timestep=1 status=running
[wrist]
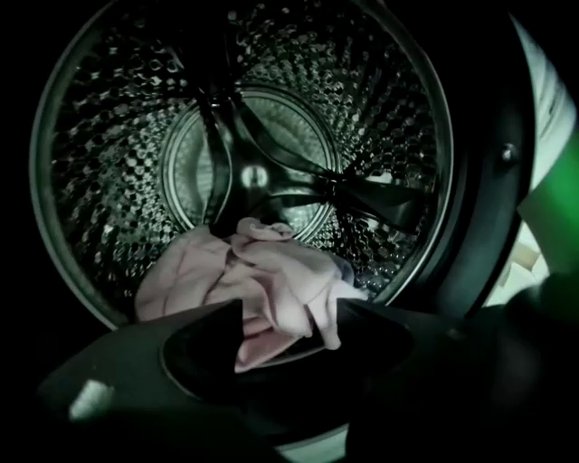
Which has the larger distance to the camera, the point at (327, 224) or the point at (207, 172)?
the point at (327, 224)
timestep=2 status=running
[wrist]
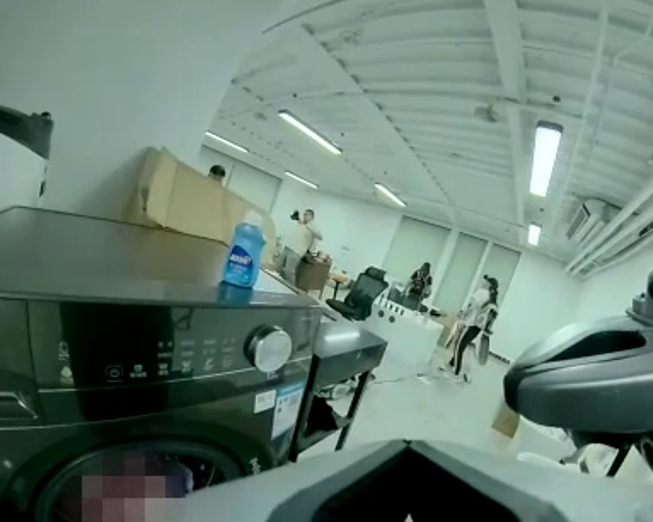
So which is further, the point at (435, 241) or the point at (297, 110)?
the point at (435, 241)
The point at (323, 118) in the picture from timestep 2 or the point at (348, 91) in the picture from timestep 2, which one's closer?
the point at (348, 91) in the picture from timestep 2
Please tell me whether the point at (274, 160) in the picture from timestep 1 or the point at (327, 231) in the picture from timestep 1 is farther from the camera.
the point at (327, 231) in the picture from timestep 1
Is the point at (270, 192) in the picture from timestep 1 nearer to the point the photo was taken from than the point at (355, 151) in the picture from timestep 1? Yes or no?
no
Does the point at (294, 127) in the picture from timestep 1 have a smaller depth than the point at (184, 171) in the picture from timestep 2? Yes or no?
yes
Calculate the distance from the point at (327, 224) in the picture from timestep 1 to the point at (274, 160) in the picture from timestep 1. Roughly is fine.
26 cm
